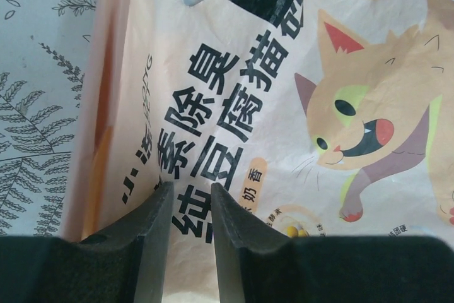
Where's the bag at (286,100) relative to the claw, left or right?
right
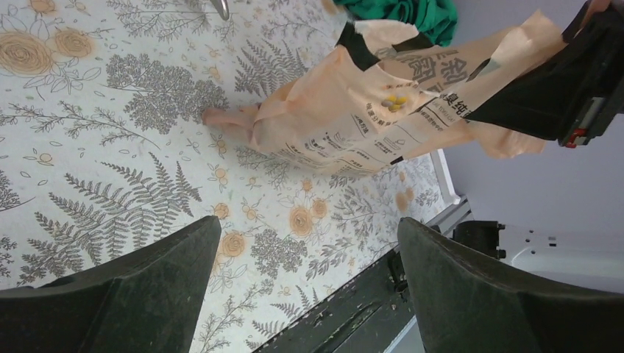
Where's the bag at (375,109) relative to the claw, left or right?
right
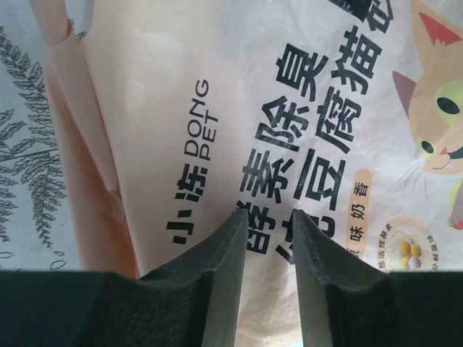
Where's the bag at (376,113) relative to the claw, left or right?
right
